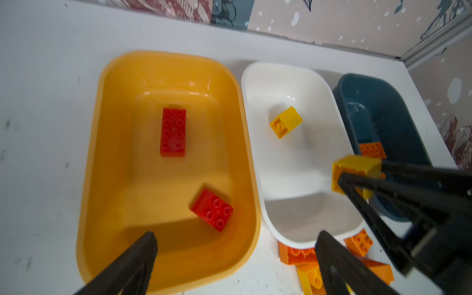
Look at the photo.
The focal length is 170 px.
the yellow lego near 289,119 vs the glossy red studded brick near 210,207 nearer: glossy red studded brick
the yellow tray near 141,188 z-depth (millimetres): 212
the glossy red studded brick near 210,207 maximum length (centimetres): 4.6
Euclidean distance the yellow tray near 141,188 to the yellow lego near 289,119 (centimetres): 23.7
